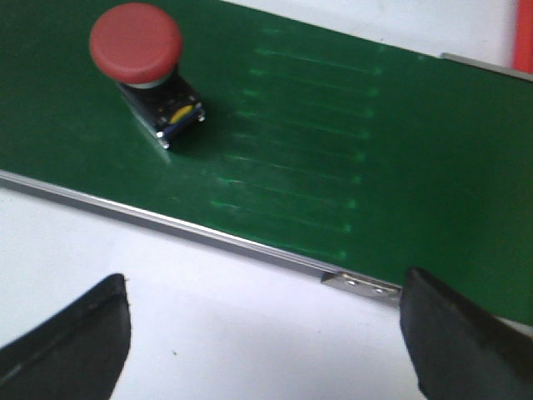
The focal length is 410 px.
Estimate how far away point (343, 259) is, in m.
0.227
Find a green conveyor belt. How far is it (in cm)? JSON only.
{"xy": [367, 157], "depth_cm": 24.5}
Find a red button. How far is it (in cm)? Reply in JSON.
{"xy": [136, 43], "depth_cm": 17.3}
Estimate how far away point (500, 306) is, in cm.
22.5
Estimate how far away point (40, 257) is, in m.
0.286
